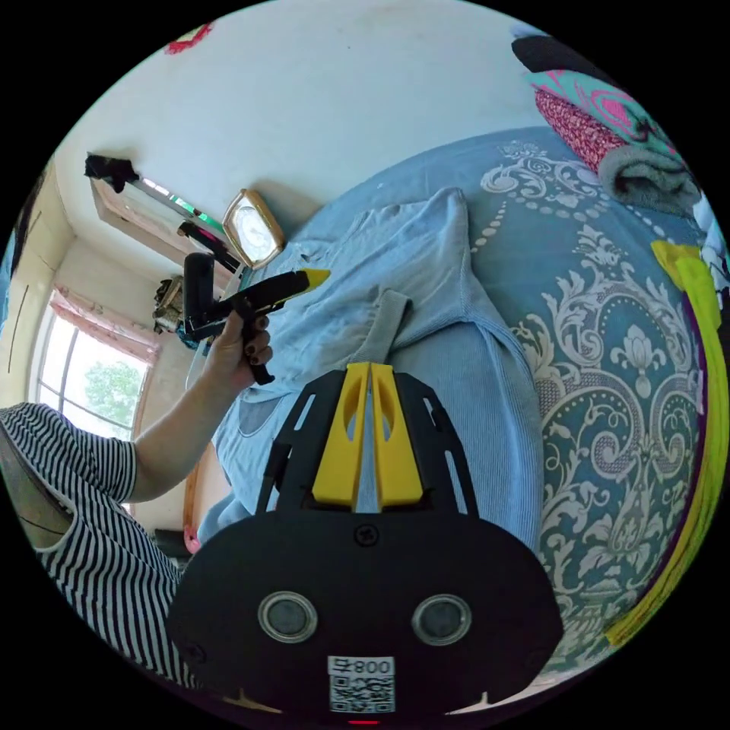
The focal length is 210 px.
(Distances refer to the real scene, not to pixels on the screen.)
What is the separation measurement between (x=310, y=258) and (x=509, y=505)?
2.598ft

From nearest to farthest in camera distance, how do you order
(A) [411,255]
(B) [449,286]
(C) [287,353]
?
1. (B) [449,286]
2. (A) [411,255]
3. (C) [287,353]

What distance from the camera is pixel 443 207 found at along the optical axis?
333 mm

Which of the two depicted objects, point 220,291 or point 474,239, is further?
point 220,291

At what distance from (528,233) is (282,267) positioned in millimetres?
928

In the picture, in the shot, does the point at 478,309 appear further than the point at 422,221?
No

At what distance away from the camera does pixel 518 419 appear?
162mm

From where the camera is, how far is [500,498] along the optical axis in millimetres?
152

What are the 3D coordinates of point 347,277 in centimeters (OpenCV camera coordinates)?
(-4.3, -20.5, 43.4)

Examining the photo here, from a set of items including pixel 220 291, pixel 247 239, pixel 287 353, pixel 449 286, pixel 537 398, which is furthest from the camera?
pixel 220 291

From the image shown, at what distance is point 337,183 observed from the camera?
2.398 feet

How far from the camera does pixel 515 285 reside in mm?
213

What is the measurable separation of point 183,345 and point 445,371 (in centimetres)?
400.7

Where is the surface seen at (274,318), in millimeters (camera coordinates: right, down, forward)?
(-286, -163, 611)

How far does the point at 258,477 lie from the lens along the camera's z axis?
0.39 metres

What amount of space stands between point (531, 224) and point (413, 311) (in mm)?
238

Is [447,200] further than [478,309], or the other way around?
[447,200]

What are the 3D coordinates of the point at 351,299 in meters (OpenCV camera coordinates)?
(-0.030, -0.138, 0.391)

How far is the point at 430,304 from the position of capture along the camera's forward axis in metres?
0.27

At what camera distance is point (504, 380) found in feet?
0.60

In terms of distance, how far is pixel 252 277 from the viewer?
121.8cm

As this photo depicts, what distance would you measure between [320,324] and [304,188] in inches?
34.78

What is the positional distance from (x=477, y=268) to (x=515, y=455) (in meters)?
0.24
